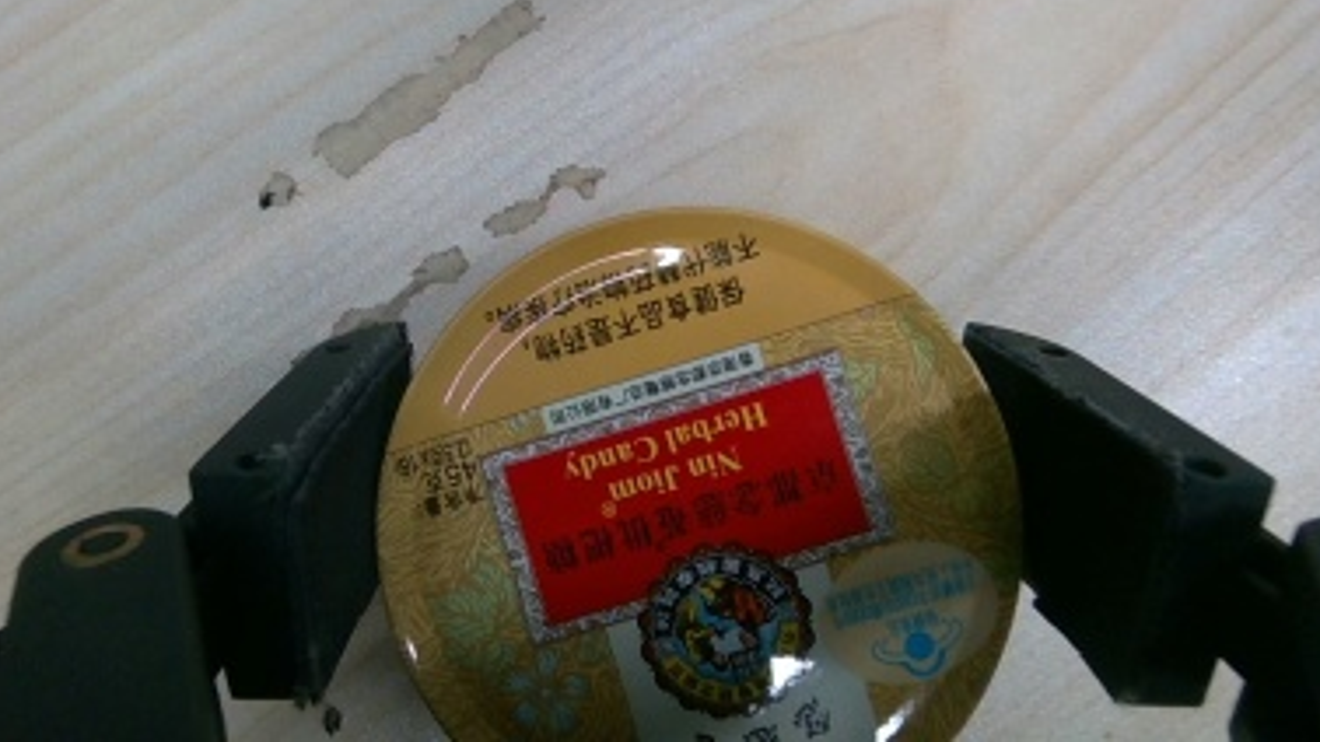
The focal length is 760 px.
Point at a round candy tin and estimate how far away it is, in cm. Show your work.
Location: (702, 488)
Endpoints: (383, 476), (1013, 476)
Span in the image = 1013 - 383 = 630 px
Real span ≈ 6.2 cm
Depth = focal length × real span / span in the image = 760 × 6.2 / 630 = 7.5 cm
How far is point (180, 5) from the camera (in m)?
0.12
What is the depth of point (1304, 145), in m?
0.11
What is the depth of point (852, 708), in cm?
7.1
